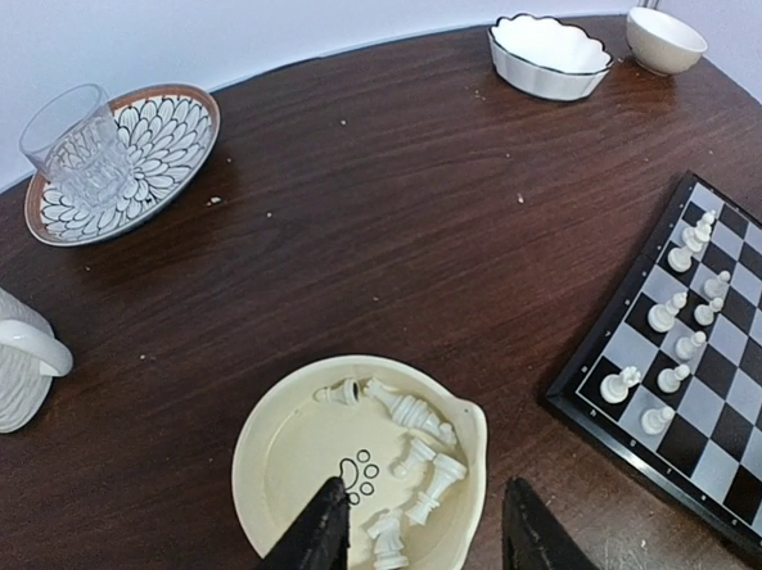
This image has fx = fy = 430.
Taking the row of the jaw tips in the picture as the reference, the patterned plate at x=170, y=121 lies above it.
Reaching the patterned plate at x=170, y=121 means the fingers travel 25.9 cm left, 7.6 cm up and 33.2 cm forward.
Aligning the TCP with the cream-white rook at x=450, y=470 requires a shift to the right.
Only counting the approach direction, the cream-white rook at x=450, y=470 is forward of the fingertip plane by 8.3 cm.
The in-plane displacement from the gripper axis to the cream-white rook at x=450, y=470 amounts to 1.2 cm right and 9.0 cm down.
